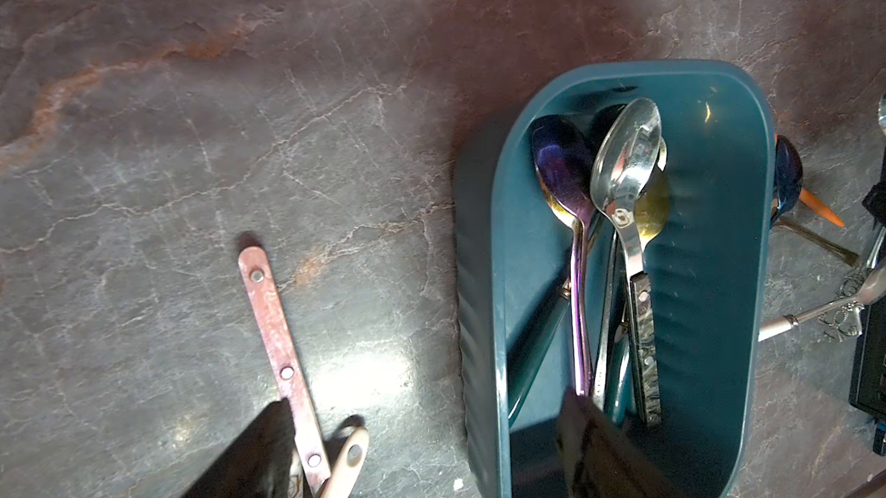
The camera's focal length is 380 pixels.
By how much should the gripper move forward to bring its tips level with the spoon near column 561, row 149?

5.4 in

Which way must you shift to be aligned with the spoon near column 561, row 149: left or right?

right

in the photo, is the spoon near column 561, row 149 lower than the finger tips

no

